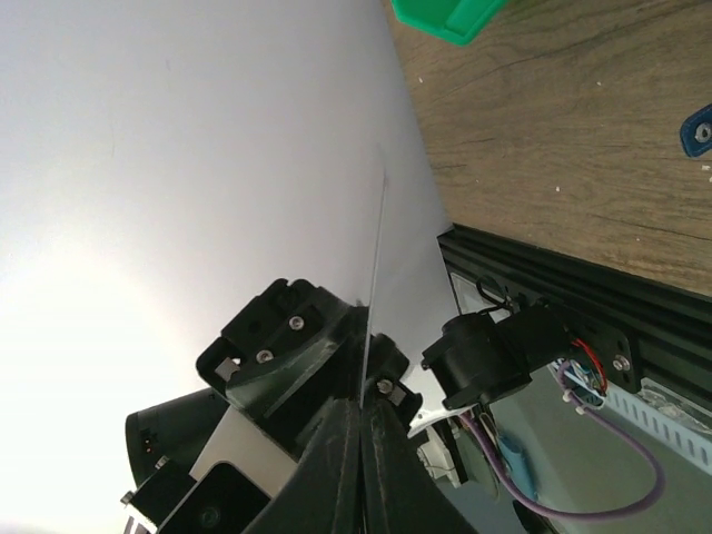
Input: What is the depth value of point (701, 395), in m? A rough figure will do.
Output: 0.33 m
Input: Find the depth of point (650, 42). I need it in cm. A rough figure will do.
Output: 26 cm
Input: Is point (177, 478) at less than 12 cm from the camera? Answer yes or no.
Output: No
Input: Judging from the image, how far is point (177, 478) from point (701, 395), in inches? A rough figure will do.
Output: 15 in
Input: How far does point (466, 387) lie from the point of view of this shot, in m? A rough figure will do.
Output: 0.41 m
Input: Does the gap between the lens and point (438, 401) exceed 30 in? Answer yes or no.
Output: No
